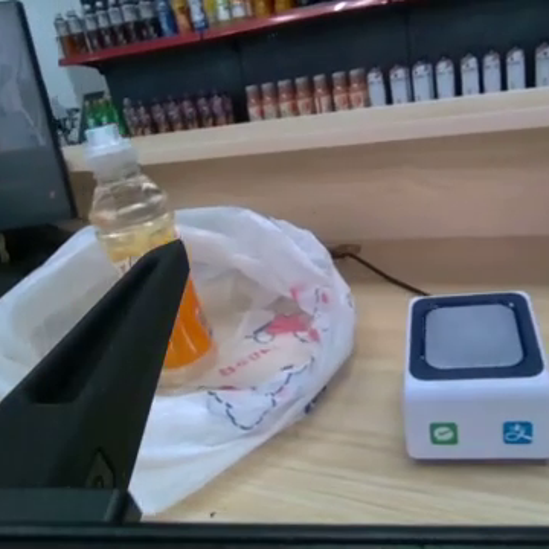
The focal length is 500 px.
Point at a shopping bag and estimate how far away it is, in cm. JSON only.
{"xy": [244, 359], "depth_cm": 48.4}
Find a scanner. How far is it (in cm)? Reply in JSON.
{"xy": [473, 374], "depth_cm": 32.4}
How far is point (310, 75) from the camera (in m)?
2.145
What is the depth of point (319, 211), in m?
0.707
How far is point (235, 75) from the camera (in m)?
2.205
